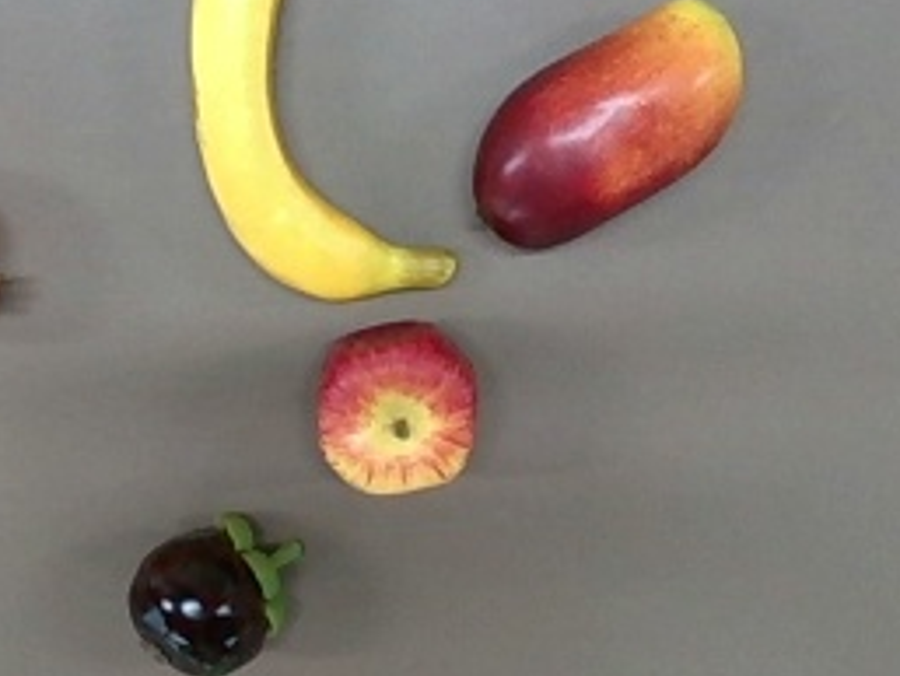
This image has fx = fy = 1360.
The camera's distance to the mangosteen comes out to 54.7 cm.
The mangosteen has a width of 6.2 cm.
